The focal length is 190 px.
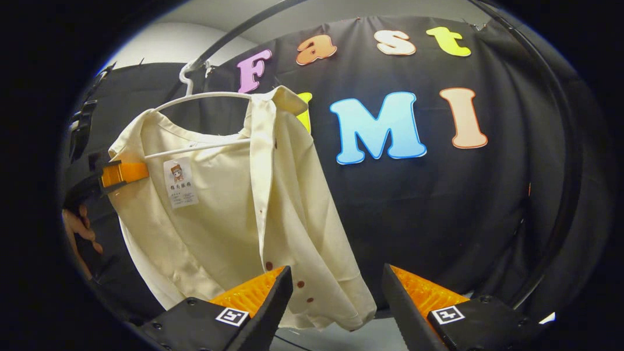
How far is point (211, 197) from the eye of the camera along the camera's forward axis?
0.918 feet

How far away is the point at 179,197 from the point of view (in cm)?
25.5

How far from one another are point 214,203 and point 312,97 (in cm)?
74.8

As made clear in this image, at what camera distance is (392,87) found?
699 mm

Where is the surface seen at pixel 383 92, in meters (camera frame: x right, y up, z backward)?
(0.301, 0.431, -0.717)

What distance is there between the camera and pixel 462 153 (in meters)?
0.626

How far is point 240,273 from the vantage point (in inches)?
13.12

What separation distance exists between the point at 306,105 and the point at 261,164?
0.130 metres

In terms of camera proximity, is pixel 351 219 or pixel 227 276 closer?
pixel 227 276

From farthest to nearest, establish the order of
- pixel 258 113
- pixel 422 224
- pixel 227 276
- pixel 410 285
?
pixel 422 224 > pixel 227 276 > pixel 258 113 > pixel 410 285

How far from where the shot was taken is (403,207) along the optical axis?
2.511 ft

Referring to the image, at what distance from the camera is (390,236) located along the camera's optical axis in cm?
81.1

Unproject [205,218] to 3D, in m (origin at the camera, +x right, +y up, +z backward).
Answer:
(-0.192, -0.080, -0.287)

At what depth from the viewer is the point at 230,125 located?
102.9 centimetres

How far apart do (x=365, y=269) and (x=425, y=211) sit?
1.662 ft

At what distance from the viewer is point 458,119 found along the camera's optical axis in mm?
608

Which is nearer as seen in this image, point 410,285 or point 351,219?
point 410,285

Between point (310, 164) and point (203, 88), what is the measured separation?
1340mm

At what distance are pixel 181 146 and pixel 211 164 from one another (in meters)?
0.073

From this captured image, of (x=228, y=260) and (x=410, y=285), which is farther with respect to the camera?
(x=228, y=260)

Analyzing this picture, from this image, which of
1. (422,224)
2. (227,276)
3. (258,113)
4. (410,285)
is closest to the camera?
(410,285)

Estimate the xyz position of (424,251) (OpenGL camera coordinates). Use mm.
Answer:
(579, -446, -766)

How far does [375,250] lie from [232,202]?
82.2 centimetres
